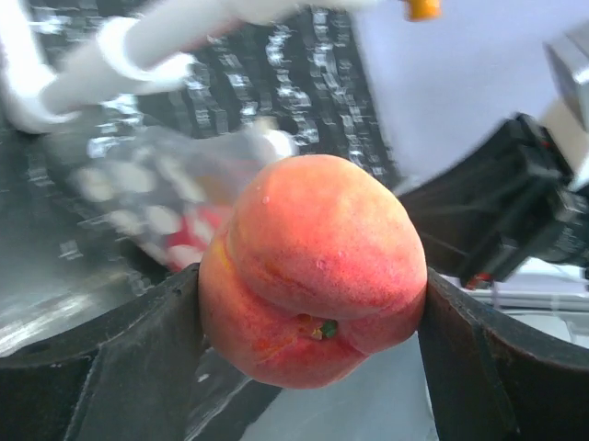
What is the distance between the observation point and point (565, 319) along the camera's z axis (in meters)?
0.742

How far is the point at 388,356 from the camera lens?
0.738m

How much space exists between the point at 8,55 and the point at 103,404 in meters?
0.335

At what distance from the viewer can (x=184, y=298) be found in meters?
0.116

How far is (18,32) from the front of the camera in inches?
12.26

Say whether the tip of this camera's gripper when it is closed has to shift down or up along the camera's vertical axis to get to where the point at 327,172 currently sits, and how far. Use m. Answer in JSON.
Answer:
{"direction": "up", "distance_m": 0.033}

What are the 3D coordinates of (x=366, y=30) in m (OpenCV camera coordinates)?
(0.143, -0.373, 0.772)

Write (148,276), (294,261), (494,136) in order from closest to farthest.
(294,261) → (494,136) → (148,276)

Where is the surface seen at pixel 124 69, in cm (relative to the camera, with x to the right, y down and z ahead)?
(-9.0, -8.0, 21.6)

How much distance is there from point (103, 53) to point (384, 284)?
0.632ft

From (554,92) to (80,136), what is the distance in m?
0.686

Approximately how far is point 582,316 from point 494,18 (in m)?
0.569

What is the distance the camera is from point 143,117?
1.346 feet

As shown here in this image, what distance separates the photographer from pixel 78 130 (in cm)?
36.4

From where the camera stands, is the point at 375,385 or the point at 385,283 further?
the point at 375,385

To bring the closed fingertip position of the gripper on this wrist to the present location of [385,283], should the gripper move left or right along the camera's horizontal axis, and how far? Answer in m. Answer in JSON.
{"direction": "right", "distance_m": 0.018}

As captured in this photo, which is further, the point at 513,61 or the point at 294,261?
the point at 513,61

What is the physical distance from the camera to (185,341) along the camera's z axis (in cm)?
11.6

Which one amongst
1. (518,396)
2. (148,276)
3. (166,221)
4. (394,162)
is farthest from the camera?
(394,162)

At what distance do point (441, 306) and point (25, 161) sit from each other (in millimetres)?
349

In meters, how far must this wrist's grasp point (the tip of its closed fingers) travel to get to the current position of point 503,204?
0.149

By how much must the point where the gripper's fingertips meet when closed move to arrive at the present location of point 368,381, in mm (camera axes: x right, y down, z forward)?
(123, 262, 532)

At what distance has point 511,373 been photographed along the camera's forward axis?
69 mm

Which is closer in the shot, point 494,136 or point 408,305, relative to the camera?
point 408,305

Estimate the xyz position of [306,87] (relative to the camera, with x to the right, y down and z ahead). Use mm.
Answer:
(19, -203, 610)

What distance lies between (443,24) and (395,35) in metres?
0.092

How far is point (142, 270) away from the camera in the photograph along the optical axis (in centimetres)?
39.8
